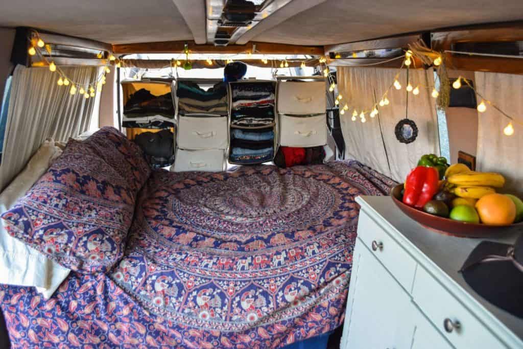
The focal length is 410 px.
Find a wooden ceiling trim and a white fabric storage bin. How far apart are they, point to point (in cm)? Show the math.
Wooden ceiling trim: at (216, 48), depth ≈ 224.7 cm
White fabric storage bin: at (199, 160), depth ≈ 225.3 cm
Gap in the image plane ≈ 62.7 cm
Depth gap = 225.3 − 224.7 = 0.6 cm
Distance = √(gap in the image plane² + depth gap²) = √(62.7² + 0.6²) = 62.7 cm
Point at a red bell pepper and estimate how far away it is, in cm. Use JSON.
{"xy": [420, 186], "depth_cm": 105.1}
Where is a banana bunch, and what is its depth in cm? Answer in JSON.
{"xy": [472, 181], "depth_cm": 102.0}
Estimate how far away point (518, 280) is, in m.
0.808
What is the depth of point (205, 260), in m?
1.340
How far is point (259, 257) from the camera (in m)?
1.358
